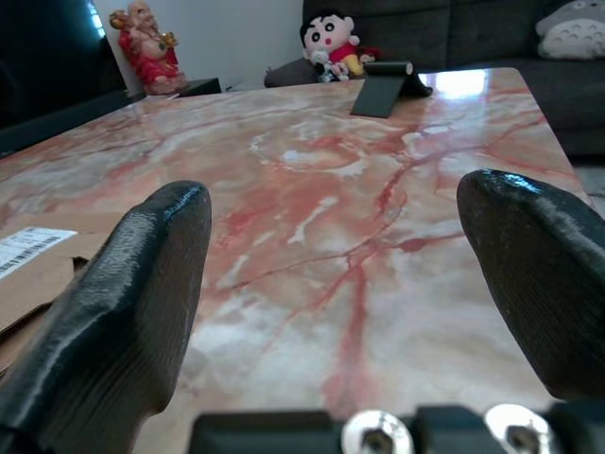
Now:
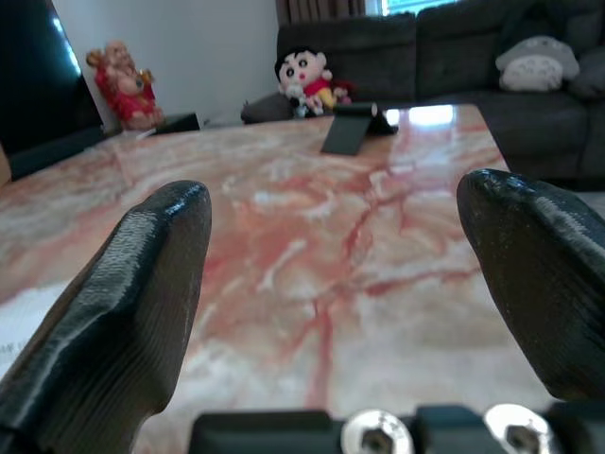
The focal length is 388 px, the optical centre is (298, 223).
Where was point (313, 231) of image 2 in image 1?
[344, 188]
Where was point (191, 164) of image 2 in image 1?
[218, 124]
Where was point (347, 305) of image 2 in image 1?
[381, 260]
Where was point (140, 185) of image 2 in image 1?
[167, 143]
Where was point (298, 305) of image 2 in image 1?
[330, 258]
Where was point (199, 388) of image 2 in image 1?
[234, 331]
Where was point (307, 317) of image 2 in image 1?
[340, 269]
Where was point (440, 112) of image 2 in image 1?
[477, 75]
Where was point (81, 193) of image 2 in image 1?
[110, 150]
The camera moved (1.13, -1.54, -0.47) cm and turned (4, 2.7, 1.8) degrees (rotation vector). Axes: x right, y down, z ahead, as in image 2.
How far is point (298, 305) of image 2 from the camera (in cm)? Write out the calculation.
In image 1: (330, 258)
Lens distortion: small
Corrected for the turn = (330, 258) rotated by (-4, -2.7, -1.8) degrees = (313, 285)
Parallax in y = 285 - 305 = -20 px
Pixels from centre = 285 - 223 = 62 px
Depth = (focal length * move down - pixels from centre * move ahead) / parallax = (388 * (-1.54) - 62 * (-0.47)) / (-20) = (-597.52 - (-29.14)) / (-20) = -568.38 / (-20) = 28.4 cm
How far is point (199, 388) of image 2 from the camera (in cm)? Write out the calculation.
In image 1: (234, 331)
Lens distortion: small
Corrected for the turn = (234, 331) rotated by (-4, -2.7, -1.8) degrees = (217, 364)
Parallax in y = 364 - 388 = -24 px
Pixels from centre = 364 - 223 = 141 px
Depth = (focal length * move down - pixels from centre * move ahead) / parallax = (388 * (-1.54) - 141 * (-0.47)) / (-24) = (-597.52 - (-66.27)) / (-24) = -531.25 / (-24) = 22.1 cm
